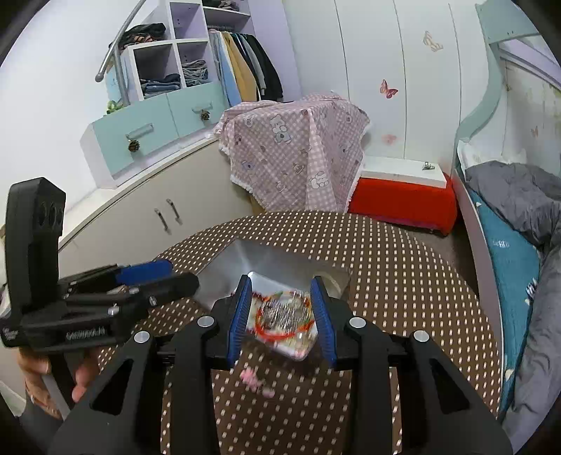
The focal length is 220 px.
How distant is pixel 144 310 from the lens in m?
0.102

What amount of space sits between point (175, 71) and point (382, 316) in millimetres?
1178

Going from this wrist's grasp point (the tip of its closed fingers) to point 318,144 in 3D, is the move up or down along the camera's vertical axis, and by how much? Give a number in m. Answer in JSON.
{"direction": "up", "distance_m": 0.363}

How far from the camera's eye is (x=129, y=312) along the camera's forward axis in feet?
0.285

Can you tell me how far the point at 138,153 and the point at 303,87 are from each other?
116.4 centimetres

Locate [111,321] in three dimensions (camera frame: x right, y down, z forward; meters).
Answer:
(-0.081, 0.044, 0.075)

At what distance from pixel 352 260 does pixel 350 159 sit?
1010 mm

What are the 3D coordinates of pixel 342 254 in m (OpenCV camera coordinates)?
(0.086, 0.034, 0.285)

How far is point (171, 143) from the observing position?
0.837 m

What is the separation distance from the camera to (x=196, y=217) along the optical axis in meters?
0.924

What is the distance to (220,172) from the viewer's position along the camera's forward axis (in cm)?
100.2

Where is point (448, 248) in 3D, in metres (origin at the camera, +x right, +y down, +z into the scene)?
(1.048, 0.116, 1.042)

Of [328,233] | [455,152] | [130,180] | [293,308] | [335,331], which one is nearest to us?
[335,331]

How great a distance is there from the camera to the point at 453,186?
1065 mm

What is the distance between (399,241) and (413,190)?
1003 millimetres

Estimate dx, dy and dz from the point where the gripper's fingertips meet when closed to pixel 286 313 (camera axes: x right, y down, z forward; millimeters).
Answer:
(7, 52, 90)

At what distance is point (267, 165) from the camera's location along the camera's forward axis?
3.215 ft

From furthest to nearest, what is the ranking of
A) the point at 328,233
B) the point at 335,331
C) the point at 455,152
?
the point at 455,152
the point at 328,233
the point at 335,331

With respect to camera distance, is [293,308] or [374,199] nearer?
[293,308]

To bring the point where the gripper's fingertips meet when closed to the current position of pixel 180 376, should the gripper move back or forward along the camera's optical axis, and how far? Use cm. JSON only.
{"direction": "back", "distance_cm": 8.1}

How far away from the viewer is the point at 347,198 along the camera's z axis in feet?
4.012

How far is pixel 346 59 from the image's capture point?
103.9 centimetres

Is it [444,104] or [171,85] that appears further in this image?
[444,104]

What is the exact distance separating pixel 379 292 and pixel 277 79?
4.751 ft

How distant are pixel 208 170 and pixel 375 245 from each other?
851 mm

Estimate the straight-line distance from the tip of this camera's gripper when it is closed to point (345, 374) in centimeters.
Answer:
12.0

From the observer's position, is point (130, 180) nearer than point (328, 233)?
No
